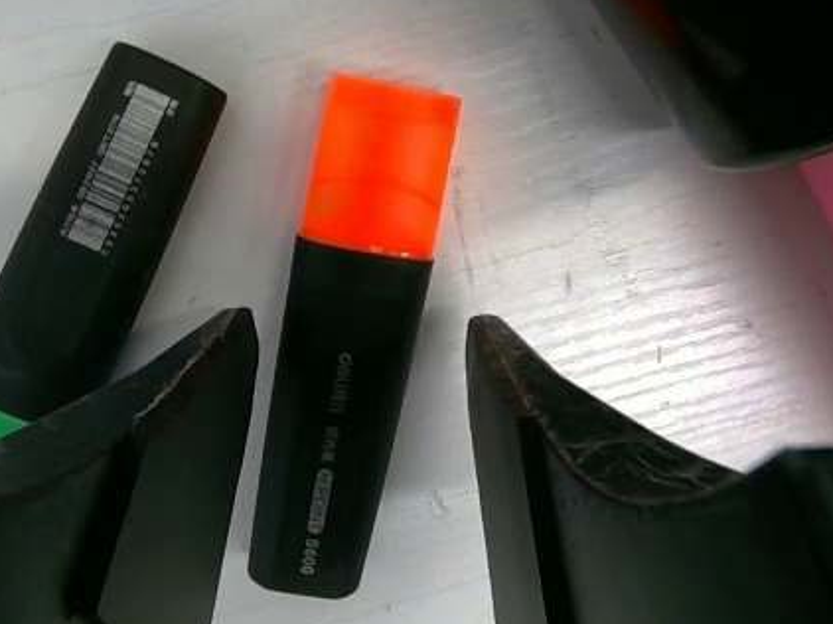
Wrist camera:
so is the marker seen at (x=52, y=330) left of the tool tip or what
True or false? True
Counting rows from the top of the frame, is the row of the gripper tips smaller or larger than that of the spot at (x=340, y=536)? Smaller
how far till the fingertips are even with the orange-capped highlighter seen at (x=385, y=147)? ~2.5 cm
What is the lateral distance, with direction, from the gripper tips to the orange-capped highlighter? Right by 0.5 cm
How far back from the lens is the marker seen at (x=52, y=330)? ~14.5 cm
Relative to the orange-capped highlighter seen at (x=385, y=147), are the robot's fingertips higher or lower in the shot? Lower
